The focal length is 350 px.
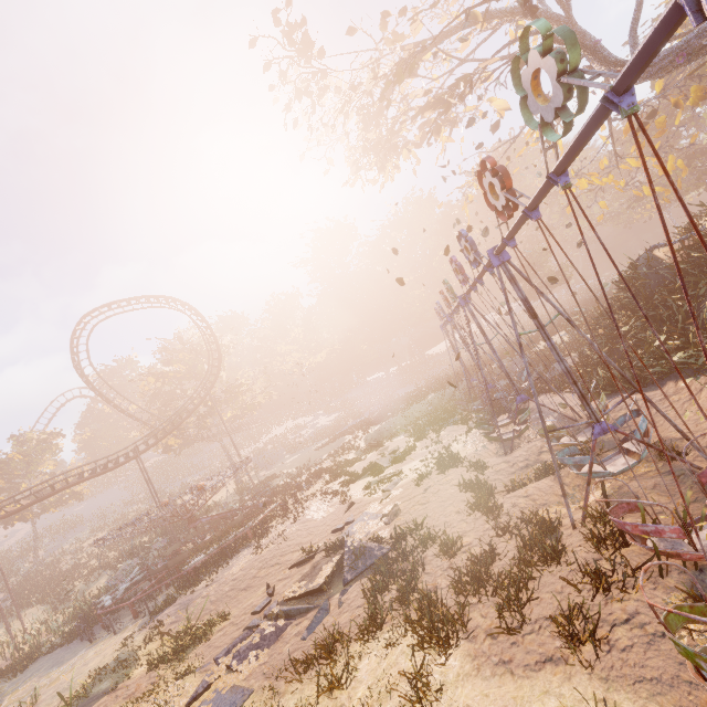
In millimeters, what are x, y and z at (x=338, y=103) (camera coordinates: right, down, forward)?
(-892, -14964, 21141)

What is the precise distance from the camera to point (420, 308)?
242 ft

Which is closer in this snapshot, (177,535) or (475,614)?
(475,614)

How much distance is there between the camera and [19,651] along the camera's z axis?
21.0 metres

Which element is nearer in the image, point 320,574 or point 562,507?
point 562,507

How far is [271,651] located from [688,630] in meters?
8.87

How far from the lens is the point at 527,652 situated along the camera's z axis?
5.53 m

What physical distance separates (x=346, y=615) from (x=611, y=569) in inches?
241

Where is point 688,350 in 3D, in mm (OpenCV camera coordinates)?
(10759, -89, 11344)

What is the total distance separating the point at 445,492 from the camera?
13.1 m

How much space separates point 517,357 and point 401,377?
4501 centimetres

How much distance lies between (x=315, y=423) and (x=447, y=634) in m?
58.4

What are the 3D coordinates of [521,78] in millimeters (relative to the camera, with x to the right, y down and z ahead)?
(1992, -3246, 4180)

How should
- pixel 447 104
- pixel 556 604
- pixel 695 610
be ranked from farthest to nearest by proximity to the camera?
pixel 447 104 → pixel 556 604 → pixel 695 610

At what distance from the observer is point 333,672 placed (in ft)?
22.6

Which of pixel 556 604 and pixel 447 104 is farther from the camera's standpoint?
pixel 447 104

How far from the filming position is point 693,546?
17.6 feet

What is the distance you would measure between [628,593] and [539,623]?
1452mm

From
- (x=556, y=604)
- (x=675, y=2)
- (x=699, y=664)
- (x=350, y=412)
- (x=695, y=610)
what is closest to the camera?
(x=675, y=2)

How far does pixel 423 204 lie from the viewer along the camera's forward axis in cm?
7762

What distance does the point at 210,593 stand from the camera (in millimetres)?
14586

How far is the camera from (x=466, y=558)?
28.3 ft

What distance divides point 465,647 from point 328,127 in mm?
25093
